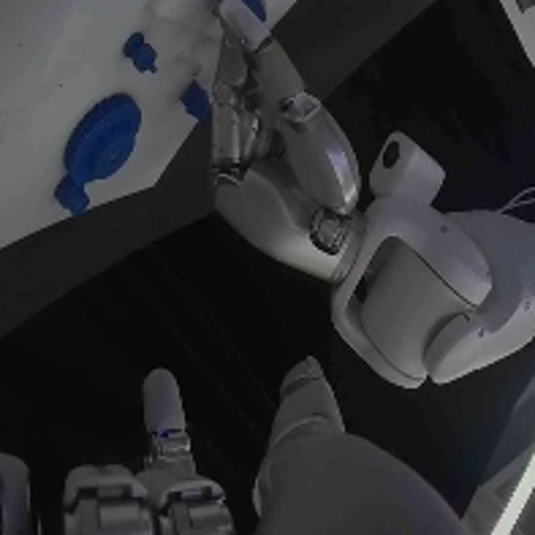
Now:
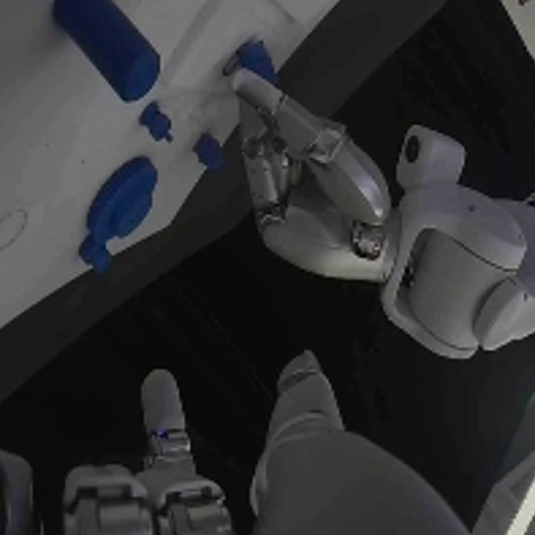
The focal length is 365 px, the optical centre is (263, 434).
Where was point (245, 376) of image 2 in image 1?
[230, 357]
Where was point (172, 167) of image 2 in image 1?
[158, 114]
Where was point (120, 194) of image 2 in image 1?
[100, 128]
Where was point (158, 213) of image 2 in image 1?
[142, 165]
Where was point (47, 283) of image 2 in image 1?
[21, 224]
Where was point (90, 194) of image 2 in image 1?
[69, 125]
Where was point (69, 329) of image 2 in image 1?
[45, 287]
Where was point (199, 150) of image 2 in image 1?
[187, 100]
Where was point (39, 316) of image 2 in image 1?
[12, 262]
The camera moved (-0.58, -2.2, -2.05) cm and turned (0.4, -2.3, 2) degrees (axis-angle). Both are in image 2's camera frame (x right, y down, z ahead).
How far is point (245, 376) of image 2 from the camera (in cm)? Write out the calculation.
Match in image 1: (230, 357)
Lens distortion: too large to triangulate
Depth ≈ 83.7 cm
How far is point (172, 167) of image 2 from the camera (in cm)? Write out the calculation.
Match in image 1: (158, 114)
Lens distortion: too large to triangulate
Depth ≈ 27.6 cm
